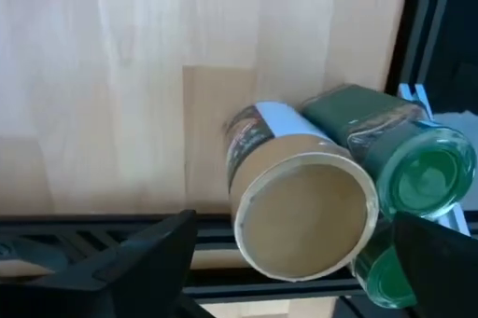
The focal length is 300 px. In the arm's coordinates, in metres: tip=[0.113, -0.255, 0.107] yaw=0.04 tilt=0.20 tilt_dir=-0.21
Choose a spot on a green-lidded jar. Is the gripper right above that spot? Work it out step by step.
Green-lidded jar: pixel (376, 267)
Going straight down, the gripper lands at: (280, 213)
Offset right in the image ≈ 0.047 m
Offset up in the image ≈ -0.034 m
Image right, in the arm's axes = (cos(yaw), sin(yaw)) = (cos(0.04), sin(0.04)) = (0.999, 0.040)
Image up, in the arm's axes = (-sin(yaw), cos(yaw)) = (-0.040, 0.999)
Move = offset right · image right + offset up · image up = 0.047 · (0.999, 0.040) + (-0.034) · (-0.040, 0.999) = (0.048, -0.032) m
Target = tip + move = (0.113, -0.255) + (0.048, -0.032) = (0.161, -0.287) m
Length of the move = √(0.048² + (-0.032)²) = 0.058 m
Lined up (within 0.02 m)? 0.058 ≥ 0.02, so no
